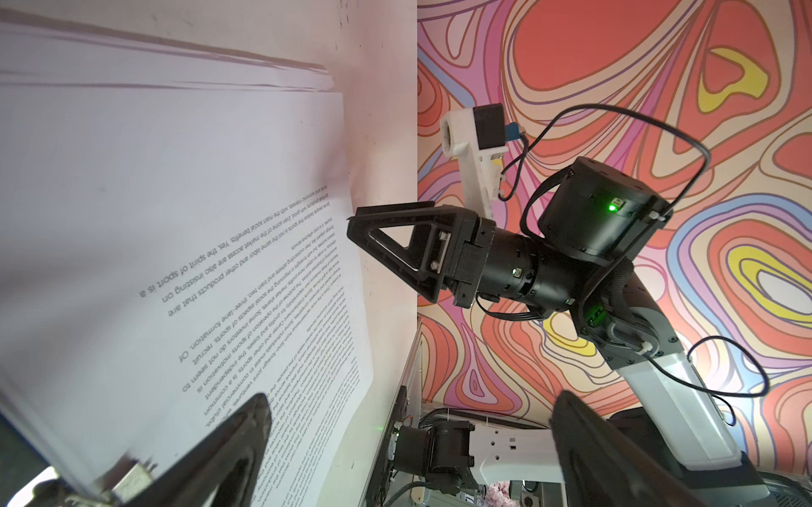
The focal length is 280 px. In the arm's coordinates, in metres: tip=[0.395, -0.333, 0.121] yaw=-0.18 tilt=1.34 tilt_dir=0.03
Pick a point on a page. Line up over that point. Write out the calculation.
Page: pixel (182, 298)
Spot straight below the gripper: (163, 367)
Gap right in the image: about 0.012 m
Gap up in the image: about 0.023 m
Image right, in the arm's axes = (cos(yaw), sin(yaw)) = (cos(-0.18), sin(-0.18)) = (0.984, -0.179)
Image up, in the arm's axes = (-sin(yaw), cos(yaw)) = (0.179, 0.984)
Move = gap right * image right + gap up * image up = 0.012 * (0.984, -0.179) + 0.023 * (0.179, 0.984) = (0.016, 0.020) m
Goal = tip + move = (0.395, -0.333) + (0.016, 0.020) = (0.411, -0.313) m
Length of the move = sqrt(0.016^2 + 0.020^2) = 0.026 m
Lined up already (within 0.02 m)? 0.026 >= 0.02, so no
